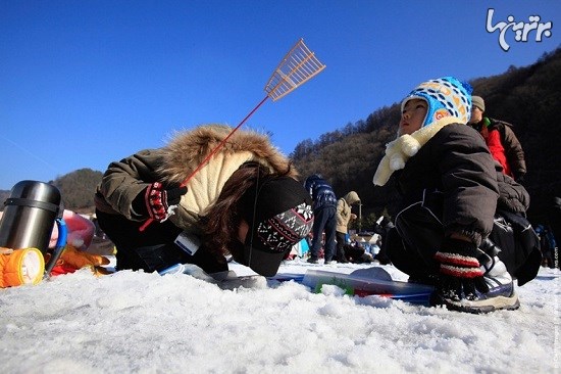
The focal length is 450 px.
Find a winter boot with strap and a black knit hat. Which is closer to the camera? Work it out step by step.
Winter boot with strap: pixel (494, 283), depth ≈ 110.9 cm
Black knit hat: pixel (274, 222), depth ≈ 124.3 cm
Compare the depths: 110.9 < 124.3
Answer: winter boot with strap
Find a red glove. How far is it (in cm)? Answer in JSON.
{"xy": [158, 201], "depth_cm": 120.5}
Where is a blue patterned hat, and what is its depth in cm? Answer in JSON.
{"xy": [444, 99], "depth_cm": 138.6}
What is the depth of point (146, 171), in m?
1.464
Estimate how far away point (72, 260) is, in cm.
158.6
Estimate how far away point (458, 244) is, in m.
1.052
